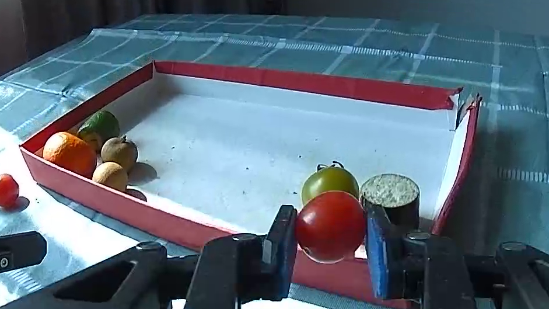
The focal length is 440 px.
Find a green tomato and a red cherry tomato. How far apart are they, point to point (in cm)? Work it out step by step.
Green tomato: pixel (333, 177), depth ≈ 24.9 cm
Red cherry tomato: pixel (6, 190), depth ≈ 26.4 cm
Offset across the image ≈ 25.2 cm
Depth offset = 26.4 - 24.9 = 1.5 cm
Straight-line distance = √(offset across the image² + depth offset²) = √(25.2² + 1.5²) = 25.2 cm
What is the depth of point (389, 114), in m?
0.358
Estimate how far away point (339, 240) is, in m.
0.125
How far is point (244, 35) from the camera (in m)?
0.582
